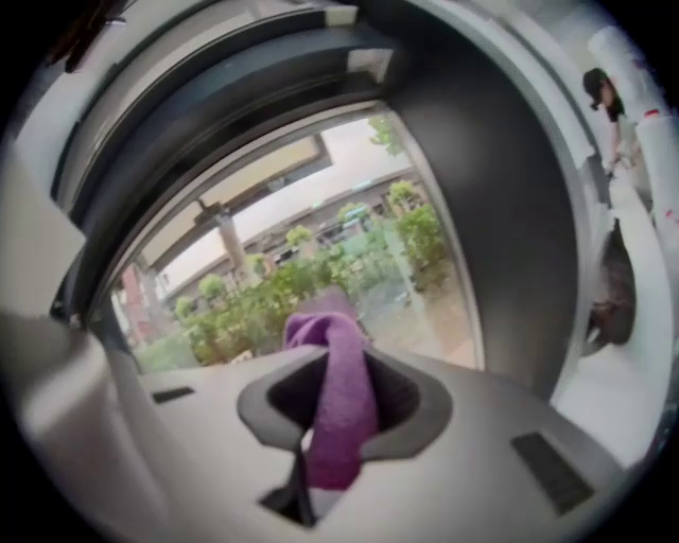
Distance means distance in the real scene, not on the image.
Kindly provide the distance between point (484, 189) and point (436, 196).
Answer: 0.052 metres
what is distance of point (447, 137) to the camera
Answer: 0.102 metres
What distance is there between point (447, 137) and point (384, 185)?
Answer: 0.077 metres
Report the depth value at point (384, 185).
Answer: 0.158 metres
